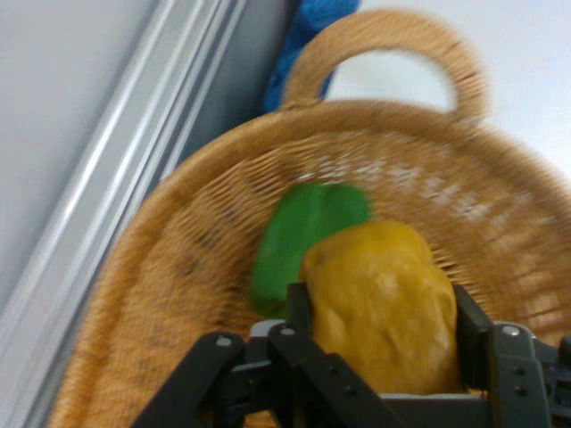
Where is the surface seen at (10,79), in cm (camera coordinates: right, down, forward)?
(-22.7, -11.0, 44.8)

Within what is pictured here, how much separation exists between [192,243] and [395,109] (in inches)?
5.80

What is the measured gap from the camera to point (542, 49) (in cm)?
41.8

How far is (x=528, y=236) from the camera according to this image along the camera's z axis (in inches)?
11.81

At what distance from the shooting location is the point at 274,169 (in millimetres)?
342

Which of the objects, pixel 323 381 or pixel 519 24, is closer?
pixel 323 381

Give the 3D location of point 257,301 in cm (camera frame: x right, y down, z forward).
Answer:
(-1.5, 4.8, 28.9)

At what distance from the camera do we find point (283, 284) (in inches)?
11.03

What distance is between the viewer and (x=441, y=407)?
10.9 centimetres

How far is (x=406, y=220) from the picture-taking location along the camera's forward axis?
352 millimetres

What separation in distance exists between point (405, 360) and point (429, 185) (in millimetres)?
201

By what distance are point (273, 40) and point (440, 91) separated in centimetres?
14.7

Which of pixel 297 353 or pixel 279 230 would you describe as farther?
pixel 279 230

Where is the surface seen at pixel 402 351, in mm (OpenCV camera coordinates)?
(32, 38, 147)

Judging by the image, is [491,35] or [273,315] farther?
[491,35]

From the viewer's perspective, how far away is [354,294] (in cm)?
15.6

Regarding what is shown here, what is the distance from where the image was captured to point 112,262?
29.3cm

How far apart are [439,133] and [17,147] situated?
0.320m

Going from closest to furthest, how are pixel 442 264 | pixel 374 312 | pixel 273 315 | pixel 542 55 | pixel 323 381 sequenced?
pixel 323 381 < pixel 374 312 < pixel 273 315 < pixel 442 264 < pixel 542 55

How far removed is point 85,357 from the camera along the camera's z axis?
0.277 meters

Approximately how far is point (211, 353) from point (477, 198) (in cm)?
23.4

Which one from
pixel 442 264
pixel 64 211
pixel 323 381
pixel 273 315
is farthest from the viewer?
pixel 64 211

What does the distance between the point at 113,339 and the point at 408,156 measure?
0.657 ft
